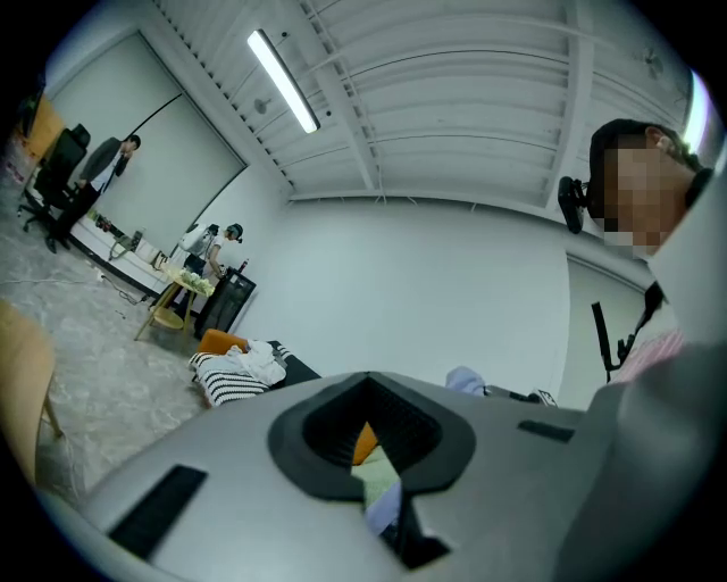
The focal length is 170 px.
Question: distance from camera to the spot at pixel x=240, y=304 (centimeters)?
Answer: 166.9

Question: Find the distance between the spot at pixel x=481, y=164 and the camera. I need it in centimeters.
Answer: 103.6

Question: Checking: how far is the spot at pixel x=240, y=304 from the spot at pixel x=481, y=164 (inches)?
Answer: 104.9

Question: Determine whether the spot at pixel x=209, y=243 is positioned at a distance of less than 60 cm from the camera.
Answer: no

